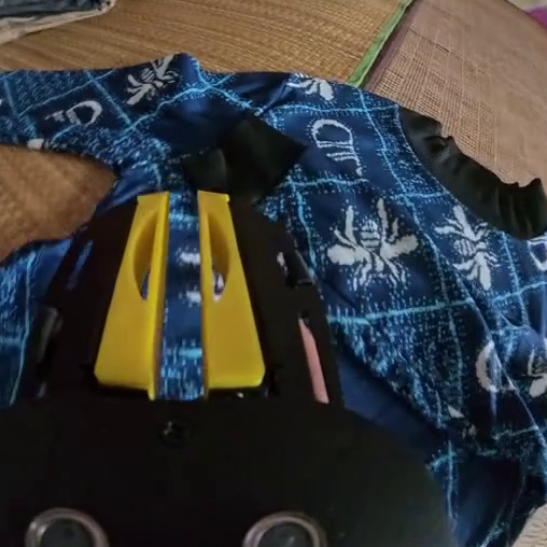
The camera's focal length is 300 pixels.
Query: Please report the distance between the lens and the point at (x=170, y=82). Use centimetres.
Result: 33.2 centimetres
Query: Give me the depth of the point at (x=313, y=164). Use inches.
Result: 13.1 inches
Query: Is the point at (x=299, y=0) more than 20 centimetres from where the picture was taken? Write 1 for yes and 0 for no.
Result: 1
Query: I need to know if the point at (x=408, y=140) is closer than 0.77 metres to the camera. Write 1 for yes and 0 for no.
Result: 1
